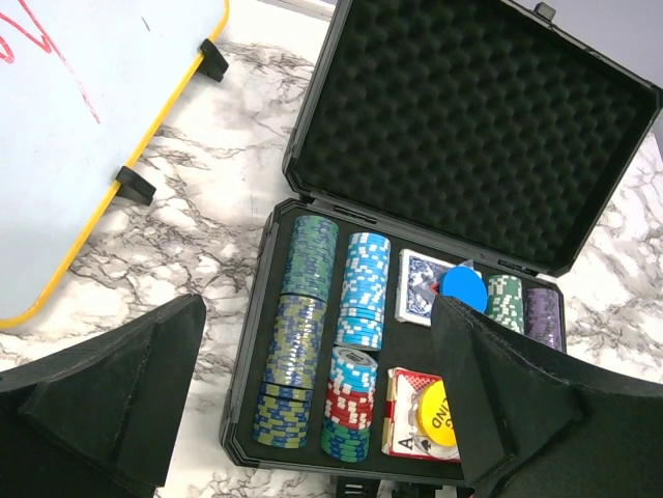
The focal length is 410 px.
**What's the distance between point (451, 350) and point (28, 298)? Answer in mm. Just the number.**
291

**Which is farther from the spot the photo was taken from, point (137, 269) or point (451, 350)?**
point (137, 269)

**what is distance of point (41, 321) to the camera
Answer in mm. Just the number.**
298

